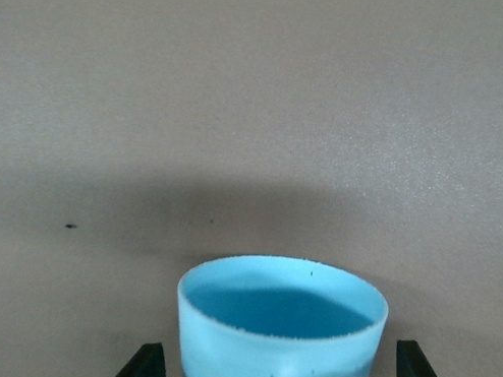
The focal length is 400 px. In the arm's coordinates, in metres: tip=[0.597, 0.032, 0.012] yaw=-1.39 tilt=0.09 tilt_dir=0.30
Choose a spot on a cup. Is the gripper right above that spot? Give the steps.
Cup: pixel (279, 368)
Spot straight below the gripper: (281, 350)
Gap right in the image ~ 0.003 m
Gap up in the image ~ 0.013 m, ignoring height (the point only appears below the landing spot because of the viewpoint)
Image right, in the arm's axes = (cos(yaw), sin(yaw)) = (cos(-1.39), sin(-1.39)) = (0.180, -0.984)
Image up, in the arm's axes = (-sin(yaw), cos(yaw)) = (0.984, 0.180)
Move = gap right * image right + gap up * image up = 0.003 * (0.180, -0.984) + 0.013 * (0.984, 0.180) = (0.013, -0.001) m
New position = tip + move = (0.597, 0.032) + (0.013, -0.001) = (0.610, 0.031) m
Length of the move = sqrt(0.013**2 + (-0.001)**2) = 0.013 m
Lined up (within 0.02 m)? 0.013 < 0.02, so yes
